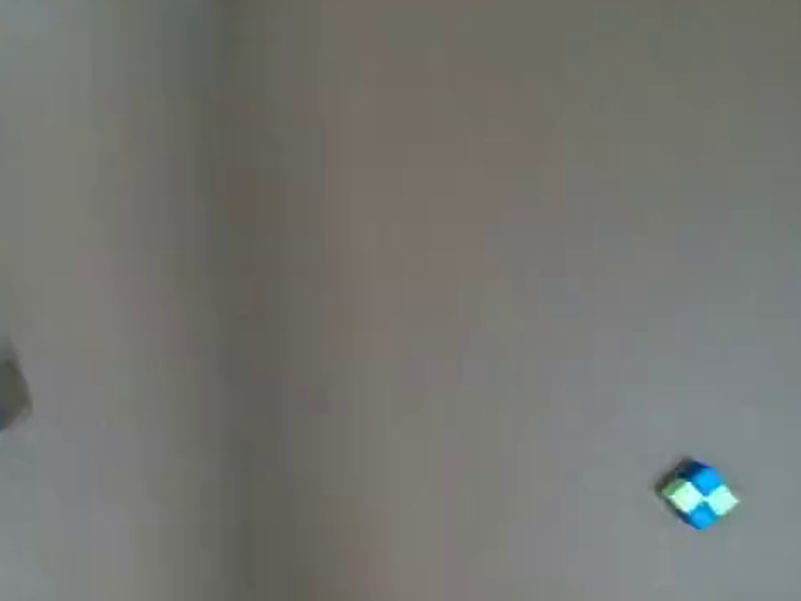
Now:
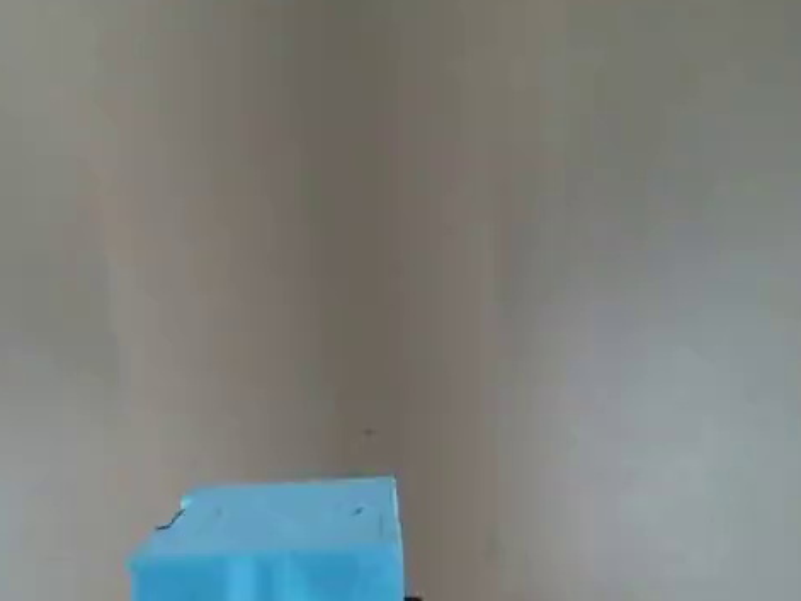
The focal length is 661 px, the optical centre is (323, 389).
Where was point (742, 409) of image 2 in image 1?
[512, 307]
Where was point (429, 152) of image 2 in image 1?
[306, 133]
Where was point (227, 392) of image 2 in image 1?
[172, 283]
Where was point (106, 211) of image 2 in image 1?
[104, 165]
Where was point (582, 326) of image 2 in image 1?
[404, 247]
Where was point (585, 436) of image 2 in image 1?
[407, 322]
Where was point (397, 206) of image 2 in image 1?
[285, 166]
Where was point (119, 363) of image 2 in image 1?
[106, 262]
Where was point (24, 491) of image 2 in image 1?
[39, 344]
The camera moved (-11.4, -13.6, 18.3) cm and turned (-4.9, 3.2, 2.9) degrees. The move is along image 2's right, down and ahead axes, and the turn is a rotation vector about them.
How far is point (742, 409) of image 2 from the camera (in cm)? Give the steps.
Same point in image 1: (512, 307)
Lens distortion: small
Corrected for the turn = (512, 307) rotated by (4.9, -3.2, -2.9) degrees = (469, 242)
Parallax in x = 469 − 742 = -273 px
Pixels from centre = 469 − 323 = 146 px
Depth = (focal length × move right − pixels from centre × move ahead) / parallax = (661 × (-11.4) − 146 × 18.3) / (-273) = (-7535.4 − 2671.8) / (-273) = -10207.2 / (-273) = 37.4 cm
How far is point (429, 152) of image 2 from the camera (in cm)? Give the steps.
Same point in image 1: (306, 133)
Lens distortion: small
Corrected for the turn = (306, 133) rotated by (4.9, -3.2, -2.9) degrees = (253, 67)
Parallax in x = 253 − 429 = -176 px
Pixels from centre = 253 − 323 = -70 px
Depth = (focal length × move right − pixels from centre × move ahead) / parallax = (661 × (-11.4) − (-70) × 18.3) / (-176) = (-7535.4 − (-1281)) / (-176) = -6254.4 / (-176) = 35.5 cm
